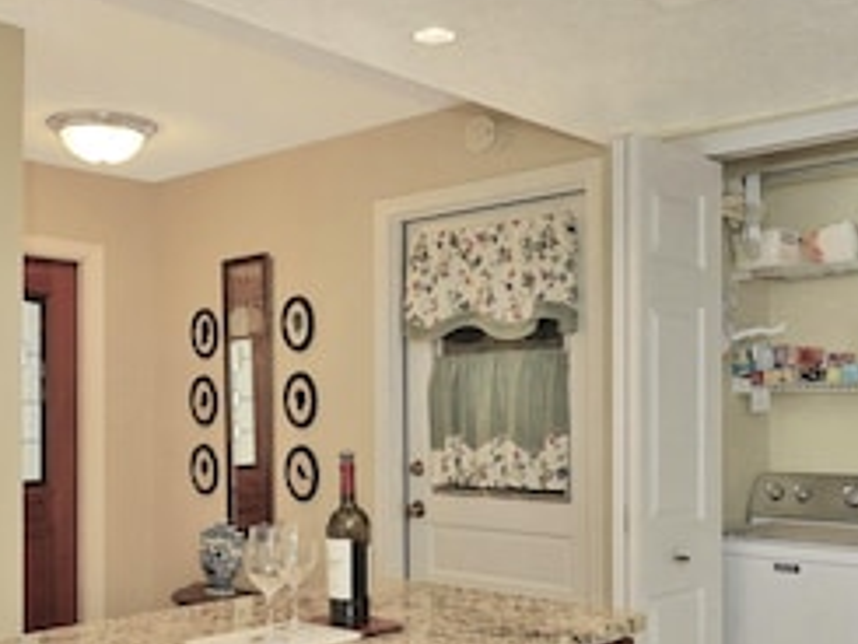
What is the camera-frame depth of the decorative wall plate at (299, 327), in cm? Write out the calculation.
Opposite edges: (296, 293), (298, 355)
True size parallel to the image plane ≈ 26.1 cm
Apparent size = √((298 - 296)² + (355 - 293)²) = 62 px
Focal length ≈ 1100 px
Distance from the camera = focal length · true size / apparent size = 1100 · 26.1 / 62 = 463.1 cm
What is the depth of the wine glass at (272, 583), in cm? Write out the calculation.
Opposite edges: (271, 524), (271, 628)
True size parallel to the image plane ≈ 18.9 cm
Apparent size = 628 - 524 = 104 px
Distance from the camera = focal length · true size / apparent size = 1100 · 18.9 / 104 = 199.9 cm
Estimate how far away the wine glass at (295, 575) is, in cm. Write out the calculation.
Opposite edges: (293, 523), (299, 624)
True size parallel to the image plane ≈ 18.4 cm
Apparent size = √((299 - 293)² + (624 - 523)²) = 101 px
Distance from the camera = focal length · true size / apparent size = 1100 · 18.4 / 101 = 200.4 cm
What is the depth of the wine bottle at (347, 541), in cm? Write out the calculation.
Opposite edges: (347, 452), (347, 629)
True size parallel to the image plane ≈ 33.8 cm
Apparent size = 629 - 452 = 177 px
Distance from the camera = focal length · true size / apparent size = 1100 · 33.8 / 177 = 210.1 cm
